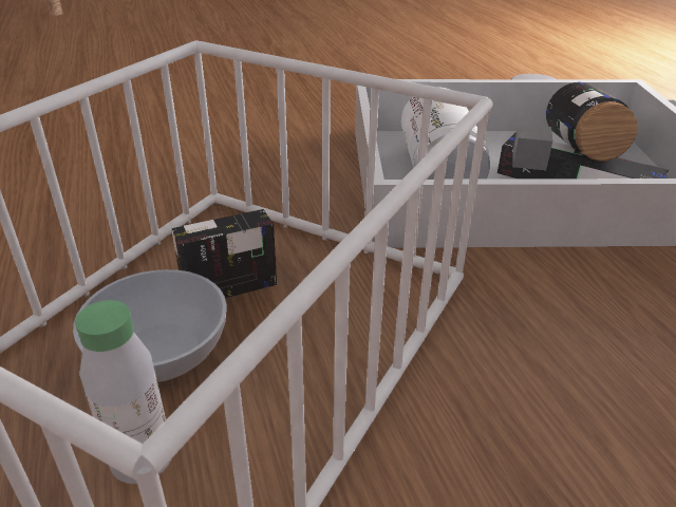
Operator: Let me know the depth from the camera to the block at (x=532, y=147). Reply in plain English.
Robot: 26.9 inches, roughly.
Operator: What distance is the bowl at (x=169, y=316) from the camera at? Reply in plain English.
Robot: Maybe 20.8 inches.
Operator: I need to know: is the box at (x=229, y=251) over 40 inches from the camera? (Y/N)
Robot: N.
